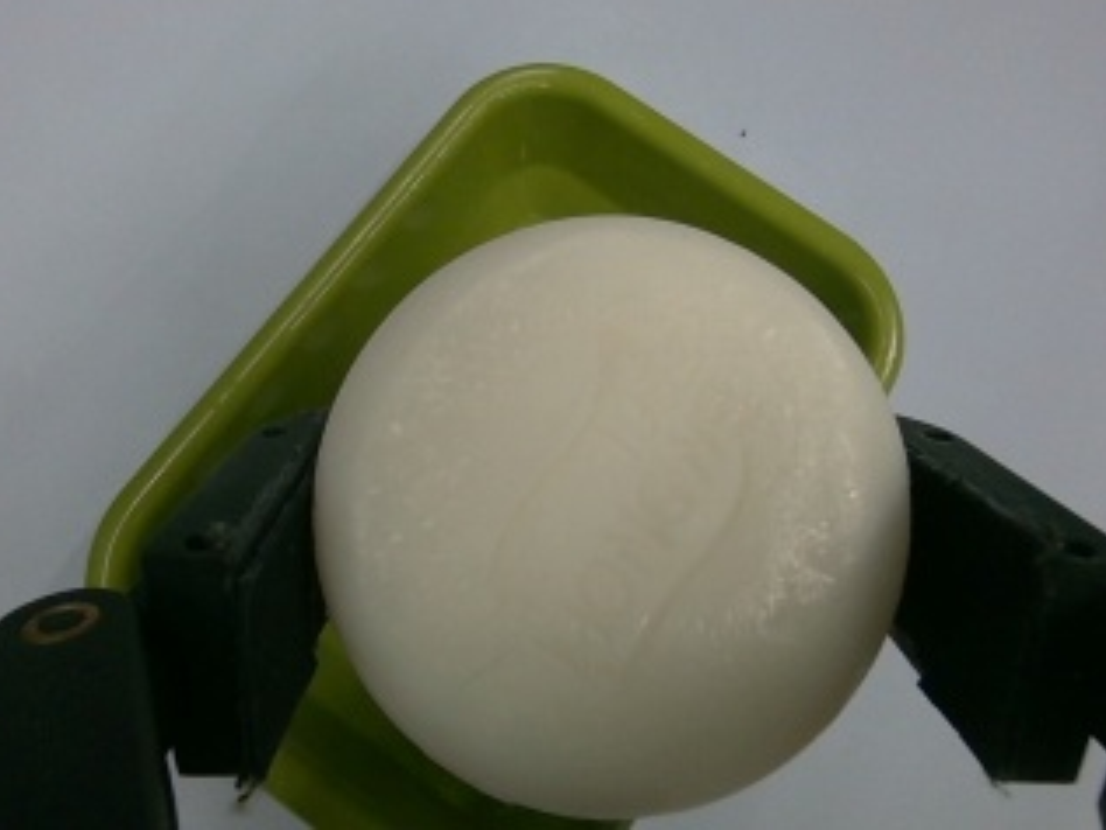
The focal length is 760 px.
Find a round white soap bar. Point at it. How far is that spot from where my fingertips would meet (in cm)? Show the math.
Where the fingertips would meet: at (593, 460), depth ≈ 11.4 cm
Round white soap bar: at (614, 520), depth ≈ 7.3 cm
Forward = object depth - fingertip depth = 7.3 - 11.4 = -4.1 cm
Right of the fingertips ≈ -0.1 cm
Down from the fingertips ≈ 0.3 cm
Distance = √(forward² + right² + down²) = √((-4.1)² + (-0.1)² + 0.3²) = 4.1 cm
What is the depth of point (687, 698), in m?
0.070
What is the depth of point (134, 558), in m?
0.115
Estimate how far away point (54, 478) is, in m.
0.152
